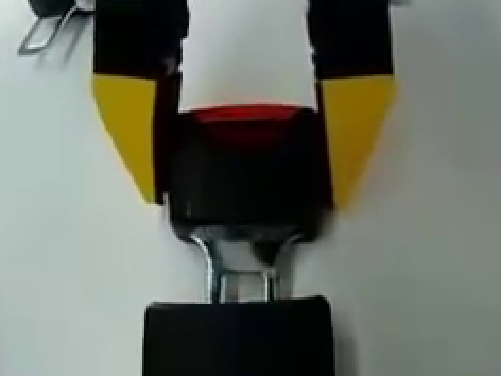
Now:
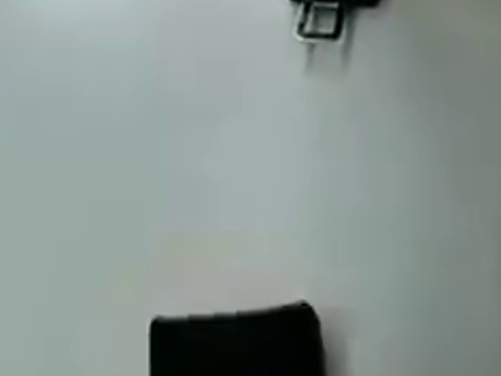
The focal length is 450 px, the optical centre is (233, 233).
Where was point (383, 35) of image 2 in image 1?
hidden
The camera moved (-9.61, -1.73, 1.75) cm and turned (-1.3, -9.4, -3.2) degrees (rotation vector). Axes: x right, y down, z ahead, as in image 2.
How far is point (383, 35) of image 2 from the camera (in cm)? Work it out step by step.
In image 1: hidden, so can't triangulate
Estimated depth ≈ 19.5 cm
